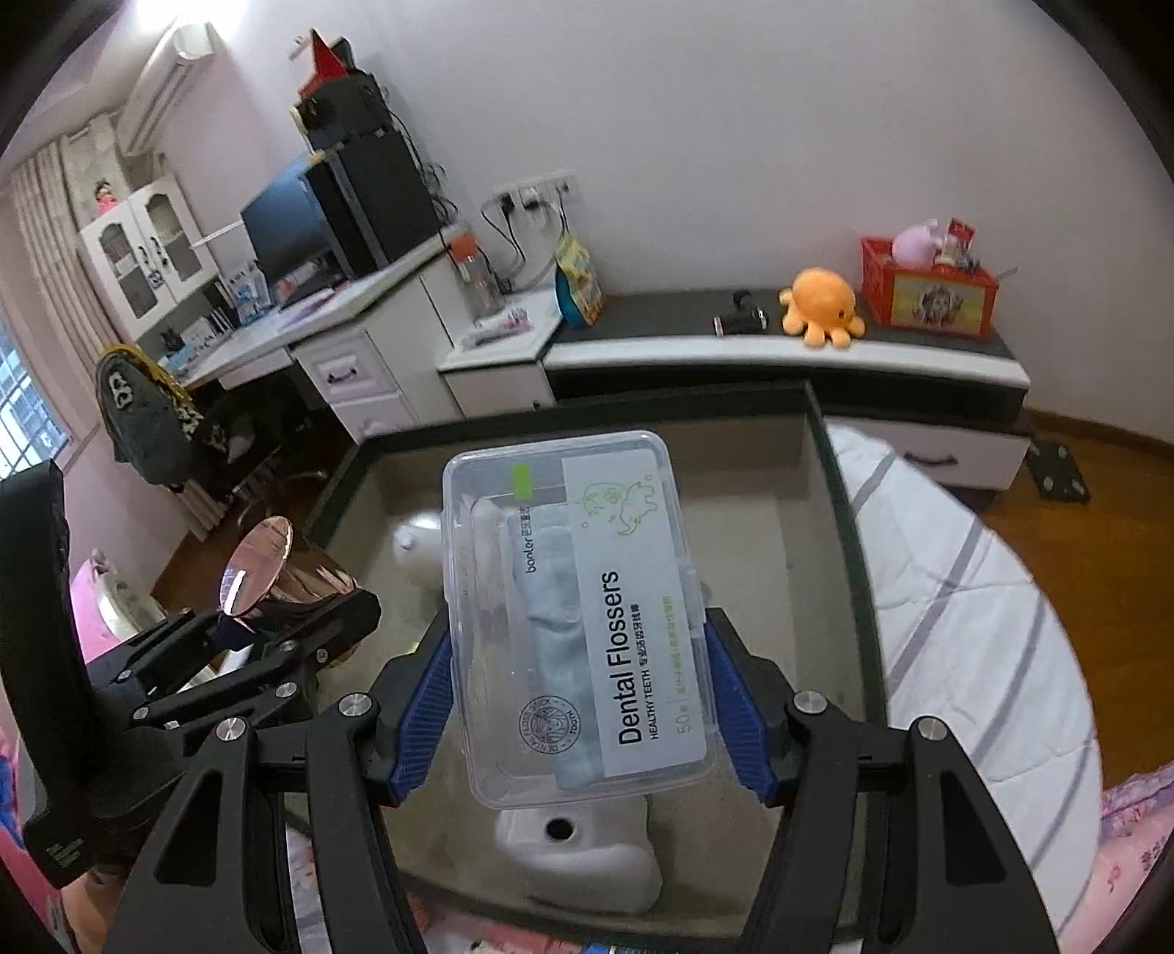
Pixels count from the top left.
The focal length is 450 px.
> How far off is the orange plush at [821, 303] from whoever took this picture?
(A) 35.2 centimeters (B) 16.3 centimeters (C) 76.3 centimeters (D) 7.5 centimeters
C
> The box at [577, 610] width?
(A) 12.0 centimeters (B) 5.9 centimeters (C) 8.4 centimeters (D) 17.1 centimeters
B
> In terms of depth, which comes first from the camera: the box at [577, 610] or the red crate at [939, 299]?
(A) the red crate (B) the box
B
